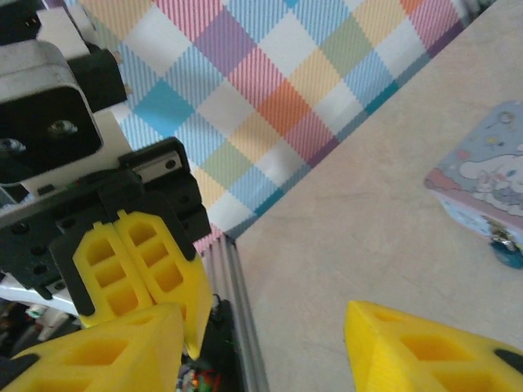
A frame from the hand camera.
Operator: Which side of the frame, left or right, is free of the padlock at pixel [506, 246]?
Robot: left
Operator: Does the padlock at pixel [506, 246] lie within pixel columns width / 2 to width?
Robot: yes
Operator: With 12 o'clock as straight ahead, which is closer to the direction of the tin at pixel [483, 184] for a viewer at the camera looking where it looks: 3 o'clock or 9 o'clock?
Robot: 3 o'clock
